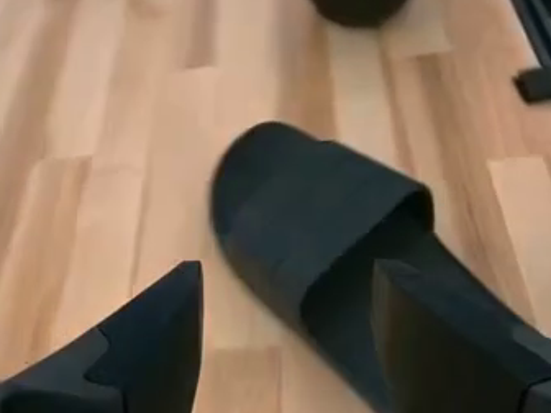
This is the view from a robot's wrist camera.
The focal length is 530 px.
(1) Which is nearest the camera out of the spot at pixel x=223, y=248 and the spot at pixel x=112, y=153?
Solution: the spot at pixel x=223, y=248
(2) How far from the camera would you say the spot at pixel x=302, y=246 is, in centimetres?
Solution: 25.6 centimetres
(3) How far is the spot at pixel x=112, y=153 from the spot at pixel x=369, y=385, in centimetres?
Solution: 24.4 centimetres
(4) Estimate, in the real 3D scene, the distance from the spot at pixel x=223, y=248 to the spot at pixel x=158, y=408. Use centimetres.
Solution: 23.7 centimetres
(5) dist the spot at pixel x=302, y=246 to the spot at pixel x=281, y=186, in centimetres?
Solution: 4.3 centimetres
